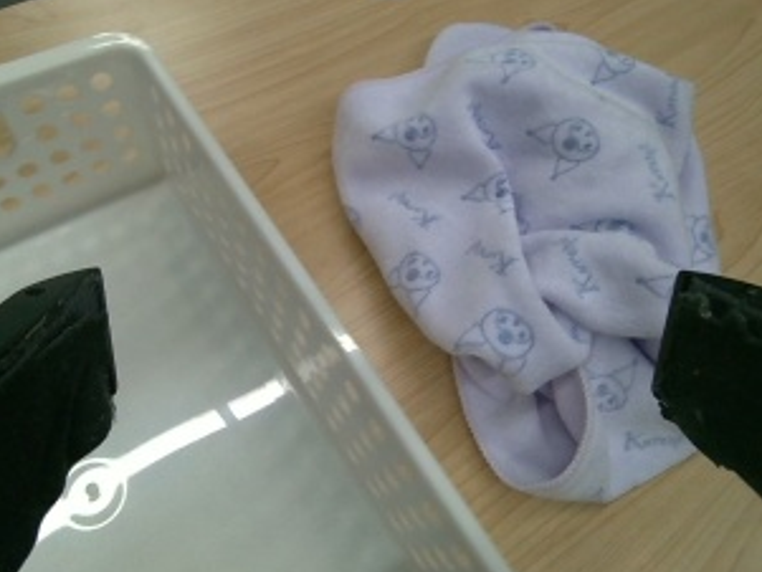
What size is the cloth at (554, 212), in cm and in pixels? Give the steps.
True span ≈ 26.3 cm
Edge pixels: (450, 29), (691, 451)
Span in the image = √((691 − 450)² + (451 − 29)²) = 486 px
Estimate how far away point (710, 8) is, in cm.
39.8
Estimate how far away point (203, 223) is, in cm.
26.6
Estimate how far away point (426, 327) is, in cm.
23.5
